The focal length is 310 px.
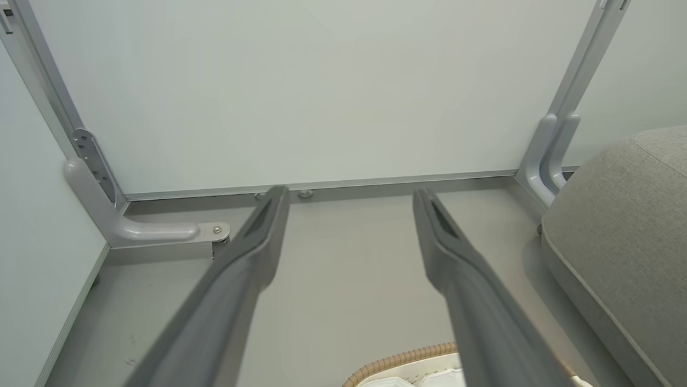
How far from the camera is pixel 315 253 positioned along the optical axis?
0.655 metres

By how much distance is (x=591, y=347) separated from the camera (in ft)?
1.728

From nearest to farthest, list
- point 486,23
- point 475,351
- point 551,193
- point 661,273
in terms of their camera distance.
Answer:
point 475,351 < point 661,273 < point 486,23 < point 551,193

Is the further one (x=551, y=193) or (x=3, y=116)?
(x=551, y=193)

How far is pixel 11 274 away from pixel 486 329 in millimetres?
509

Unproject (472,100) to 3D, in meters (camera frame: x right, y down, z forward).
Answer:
(0.269, -0.195, 0.634)

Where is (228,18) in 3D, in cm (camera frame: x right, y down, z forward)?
(-17.8, -27.2, 46.2)

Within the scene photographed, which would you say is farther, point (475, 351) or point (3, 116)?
point (3, 116)

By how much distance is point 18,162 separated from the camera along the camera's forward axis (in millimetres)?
358

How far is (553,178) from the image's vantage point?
2.521 ft

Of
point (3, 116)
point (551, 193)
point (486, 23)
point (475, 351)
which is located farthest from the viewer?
point (551, 193)

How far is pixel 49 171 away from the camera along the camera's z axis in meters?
0.407

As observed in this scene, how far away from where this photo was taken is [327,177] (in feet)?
2.298

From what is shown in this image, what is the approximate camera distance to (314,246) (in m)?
0.667

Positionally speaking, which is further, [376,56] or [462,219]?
[462,219]

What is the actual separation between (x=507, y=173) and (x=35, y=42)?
3.173 feet

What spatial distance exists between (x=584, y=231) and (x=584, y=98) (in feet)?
1.248

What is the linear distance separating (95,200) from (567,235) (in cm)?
77.4

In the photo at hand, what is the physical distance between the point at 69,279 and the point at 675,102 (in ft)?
4.334

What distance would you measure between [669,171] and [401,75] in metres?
0.417

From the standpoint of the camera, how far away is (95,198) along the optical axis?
48.3cm

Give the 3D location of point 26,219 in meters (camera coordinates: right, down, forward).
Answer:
(-0.394, 0.033, 0.369)

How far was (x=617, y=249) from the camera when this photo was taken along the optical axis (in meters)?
0.430
